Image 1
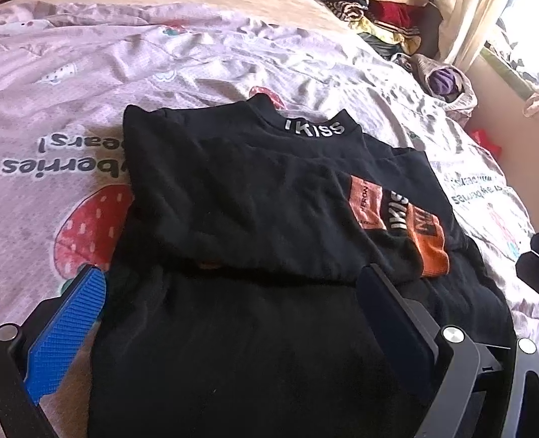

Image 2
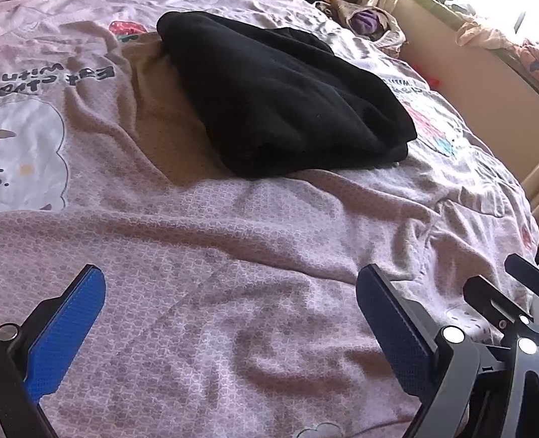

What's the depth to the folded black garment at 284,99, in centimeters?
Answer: 20.8 centimeters
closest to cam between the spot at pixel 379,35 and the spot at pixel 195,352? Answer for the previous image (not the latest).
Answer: The spot at pixel 195,352
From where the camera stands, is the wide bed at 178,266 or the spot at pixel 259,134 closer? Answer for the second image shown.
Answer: The wide bed at 178,266
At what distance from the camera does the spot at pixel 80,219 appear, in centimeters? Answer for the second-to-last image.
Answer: 21.0 centimeters
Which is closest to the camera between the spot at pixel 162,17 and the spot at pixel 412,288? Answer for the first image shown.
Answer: The spot at pixel 412,288
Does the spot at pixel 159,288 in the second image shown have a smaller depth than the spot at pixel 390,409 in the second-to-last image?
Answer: Yes
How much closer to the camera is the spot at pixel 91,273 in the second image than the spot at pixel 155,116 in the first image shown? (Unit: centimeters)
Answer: 17.3 centimeters
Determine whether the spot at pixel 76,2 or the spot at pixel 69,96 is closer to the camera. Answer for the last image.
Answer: The spot at pixel 69,96
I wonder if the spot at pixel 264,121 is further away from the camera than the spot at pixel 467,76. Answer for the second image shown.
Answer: No
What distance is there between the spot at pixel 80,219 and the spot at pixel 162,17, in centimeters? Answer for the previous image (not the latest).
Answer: 44.2 centimeters
